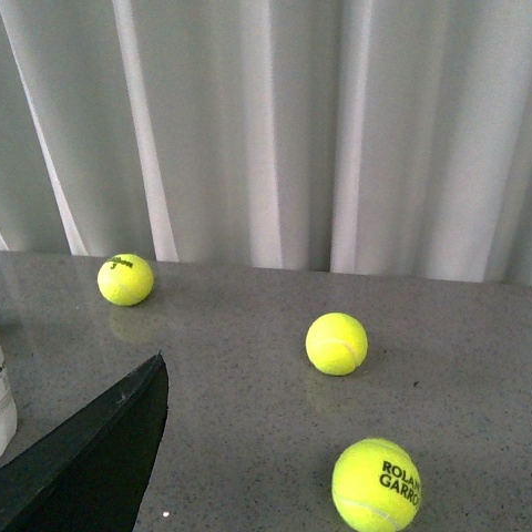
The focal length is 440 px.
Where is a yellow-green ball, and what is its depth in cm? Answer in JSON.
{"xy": [124, 277], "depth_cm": 55.6}
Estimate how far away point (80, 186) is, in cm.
63.6
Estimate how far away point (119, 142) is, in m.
0.625
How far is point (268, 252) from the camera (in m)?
0.681
